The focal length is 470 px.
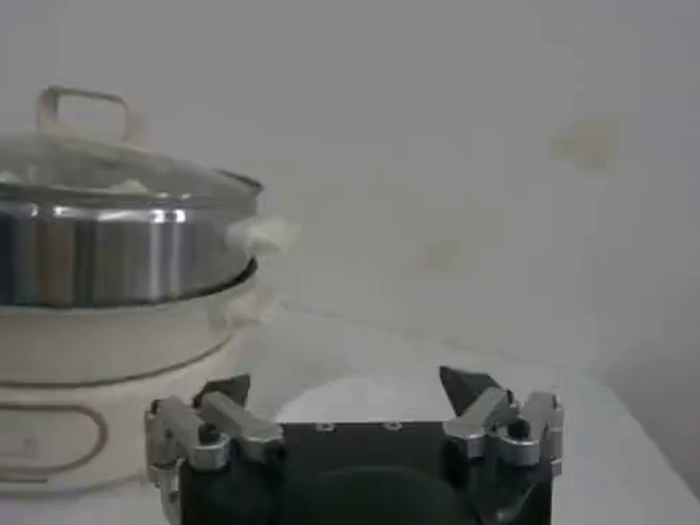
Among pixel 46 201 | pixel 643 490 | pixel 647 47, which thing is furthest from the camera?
pixel 647 47

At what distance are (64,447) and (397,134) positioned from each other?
53.7cm

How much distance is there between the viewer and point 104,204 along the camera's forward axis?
273mm

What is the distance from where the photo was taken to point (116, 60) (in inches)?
27.52

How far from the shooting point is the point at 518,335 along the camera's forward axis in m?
0.699

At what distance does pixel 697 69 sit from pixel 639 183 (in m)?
0.143

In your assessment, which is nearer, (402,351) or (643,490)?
(643,490)

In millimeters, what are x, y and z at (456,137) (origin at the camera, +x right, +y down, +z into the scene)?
(145, -170, 647)

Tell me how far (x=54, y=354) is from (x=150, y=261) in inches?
3.22

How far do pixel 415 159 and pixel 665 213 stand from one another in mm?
333

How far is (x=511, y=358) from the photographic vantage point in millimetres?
696

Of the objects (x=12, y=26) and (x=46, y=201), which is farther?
(x=12, y=26)

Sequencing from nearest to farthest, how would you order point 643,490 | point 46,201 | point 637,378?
point 46,201 < point 643,490 < point 637,378

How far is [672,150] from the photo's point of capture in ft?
1.994

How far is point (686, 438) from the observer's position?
69.5cm

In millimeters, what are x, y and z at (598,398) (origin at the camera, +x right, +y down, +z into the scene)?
(325, 179, 621)

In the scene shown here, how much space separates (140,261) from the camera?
291 millimetres

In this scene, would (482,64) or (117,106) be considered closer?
(482,64)

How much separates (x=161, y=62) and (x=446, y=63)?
1.375ft

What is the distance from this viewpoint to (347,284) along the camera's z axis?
28.50 inches

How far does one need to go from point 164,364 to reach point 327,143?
1.444ft

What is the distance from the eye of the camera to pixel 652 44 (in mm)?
583

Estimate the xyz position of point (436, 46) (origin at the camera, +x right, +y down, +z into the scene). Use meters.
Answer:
(0.114, -0.285, 0.623)
